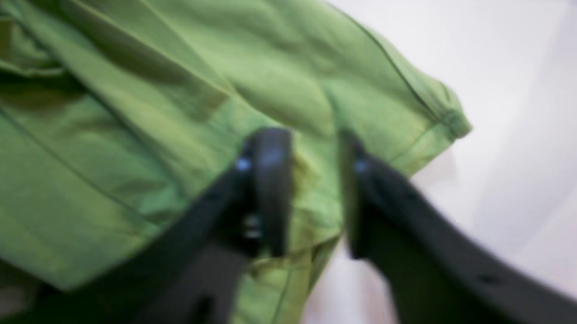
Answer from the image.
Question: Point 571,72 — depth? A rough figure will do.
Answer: The distance from the camera to point 571,72 is 0.21 m.

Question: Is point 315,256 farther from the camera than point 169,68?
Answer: yes

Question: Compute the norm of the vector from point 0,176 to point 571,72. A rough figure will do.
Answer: The Euclidean distance from point 0,176 to point 571,72 measures 0.35 m.

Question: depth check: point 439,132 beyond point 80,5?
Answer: yes

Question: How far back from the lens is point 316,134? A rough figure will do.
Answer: The distance between the lens and point 316,134 is 0.15 m.

